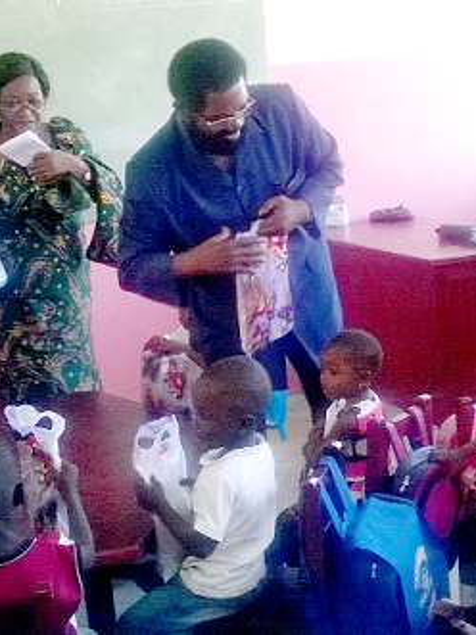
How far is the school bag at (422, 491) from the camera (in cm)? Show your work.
Edges: (396, 468), (455, 558)
True size ≈ 22.4 cm
Size in pixels = sqrt((455 - 396)^2 + (558 - 468)^2) = 108 px
Focal length ≈ 990 px
Distance from the camera = focal length * true size / size in pixels = 990 * 22.4 / 108 = 205.3 cm
